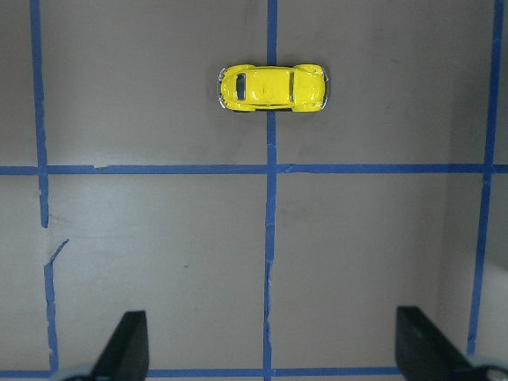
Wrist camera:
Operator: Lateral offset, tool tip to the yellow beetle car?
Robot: left 4 mm
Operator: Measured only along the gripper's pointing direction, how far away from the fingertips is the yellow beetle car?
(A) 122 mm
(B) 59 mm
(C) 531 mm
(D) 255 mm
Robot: D
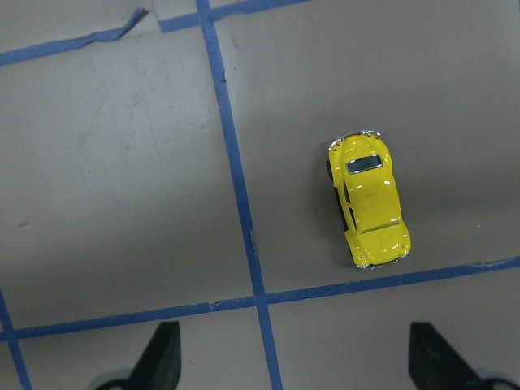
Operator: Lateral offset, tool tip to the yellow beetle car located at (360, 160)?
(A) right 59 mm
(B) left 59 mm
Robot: A
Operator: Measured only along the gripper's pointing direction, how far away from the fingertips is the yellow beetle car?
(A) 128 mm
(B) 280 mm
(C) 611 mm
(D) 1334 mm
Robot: A
